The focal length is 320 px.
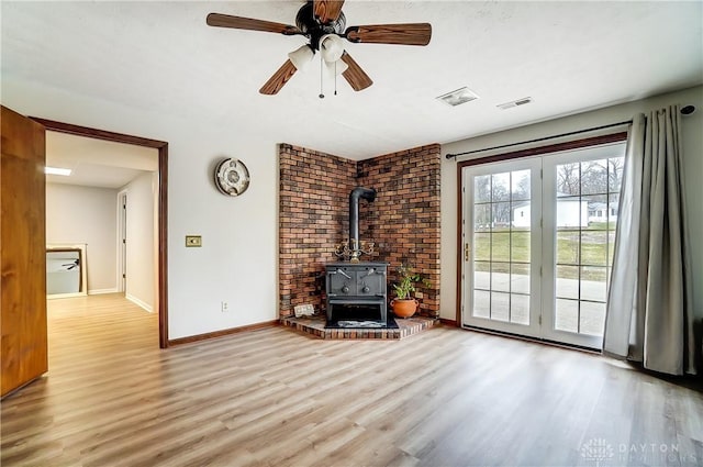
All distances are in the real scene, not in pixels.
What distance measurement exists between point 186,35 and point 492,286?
12.9 ft

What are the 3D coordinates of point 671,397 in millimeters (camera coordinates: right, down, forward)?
(2333, 1192, 2361)

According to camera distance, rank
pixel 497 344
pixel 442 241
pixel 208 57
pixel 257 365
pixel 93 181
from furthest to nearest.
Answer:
1. pixel 93 181
2. pixel 442 241
3. pixel 497 344
4. pixel 257 365
5. pixel 208 57

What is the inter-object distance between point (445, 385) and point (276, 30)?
8.78 ft

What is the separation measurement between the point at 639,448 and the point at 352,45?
295 centimetres

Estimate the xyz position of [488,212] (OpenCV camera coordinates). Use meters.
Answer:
(1.72, -0.26, 4.08)

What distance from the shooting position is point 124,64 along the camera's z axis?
2.41 m

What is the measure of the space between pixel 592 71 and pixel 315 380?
10.7ft

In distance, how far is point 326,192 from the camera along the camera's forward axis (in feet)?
16.3

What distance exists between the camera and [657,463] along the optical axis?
1673mm

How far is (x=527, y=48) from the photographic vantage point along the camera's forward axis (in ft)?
7.29

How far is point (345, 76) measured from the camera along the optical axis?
6.89 feet

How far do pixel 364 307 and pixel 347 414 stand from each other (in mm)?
2385

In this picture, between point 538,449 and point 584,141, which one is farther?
point 584,141

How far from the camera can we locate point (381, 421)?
2.05m

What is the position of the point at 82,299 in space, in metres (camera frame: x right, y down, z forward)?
(-5.13, 1.26, 6.20)

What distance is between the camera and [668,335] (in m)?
2.71

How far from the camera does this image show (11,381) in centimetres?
237

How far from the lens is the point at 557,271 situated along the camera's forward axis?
3525 millimetres

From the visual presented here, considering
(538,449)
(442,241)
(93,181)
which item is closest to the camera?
(538,449)

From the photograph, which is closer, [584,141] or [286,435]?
[286,435]

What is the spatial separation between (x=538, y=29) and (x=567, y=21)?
0.49 feet
